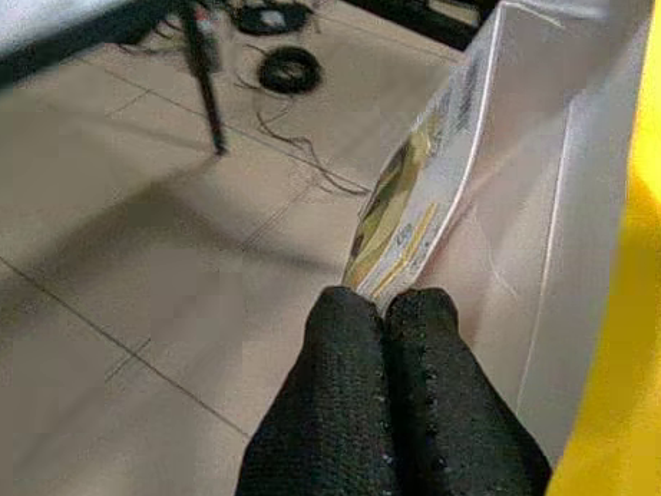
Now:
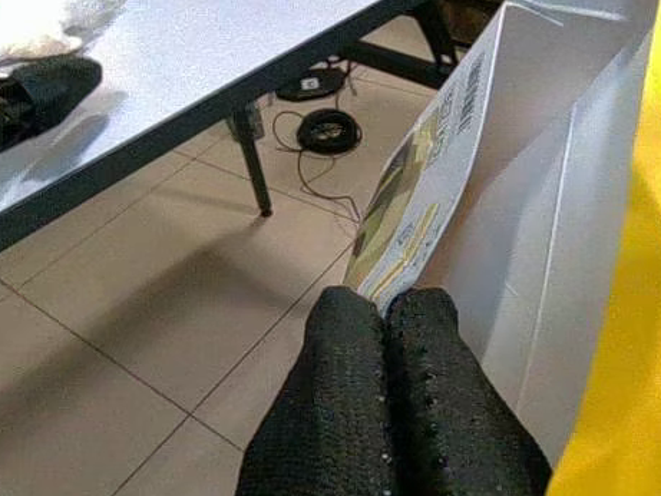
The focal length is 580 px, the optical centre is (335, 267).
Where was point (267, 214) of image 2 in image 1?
[221, 152]
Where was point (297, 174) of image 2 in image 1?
[255, 113]
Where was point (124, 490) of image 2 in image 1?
[61, 428]
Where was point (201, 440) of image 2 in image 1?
[144, 380]
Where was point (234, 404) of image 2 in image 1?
[179, 345]
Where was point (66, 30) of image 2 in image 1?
out of view
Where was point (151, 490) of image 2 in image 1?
[90, 429]
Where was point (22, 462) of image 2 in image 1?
out of view
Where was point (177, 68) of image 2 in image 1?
out of view
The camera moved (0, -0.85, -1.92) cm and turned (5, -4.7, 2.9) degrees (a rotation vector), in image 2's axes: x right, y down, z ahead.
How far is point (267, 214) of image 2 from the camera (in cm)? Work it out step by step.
Match in image 1: (221, 152)
Lens distortion: small
Without the rotation = (221, 152) rotated by (-5, 4.7, -2.9) degrees = (267, 210)
Parallax in y = 210 − 214 = -4 px, too small to triangulate
Depth by eye ≈ 127.2 cm
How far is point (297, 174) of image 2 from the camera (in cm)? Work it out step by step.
Match in image 1: (255, 113)
Lens distortion: small
Without the rotation = (255, 113) rotated by (-5, 4.7, -2.9) degrees = (298, 170)
Parallax in y = 170 − 174 = -4 px, too small to triangulate
Depth by eye ≈ 136.2 cm
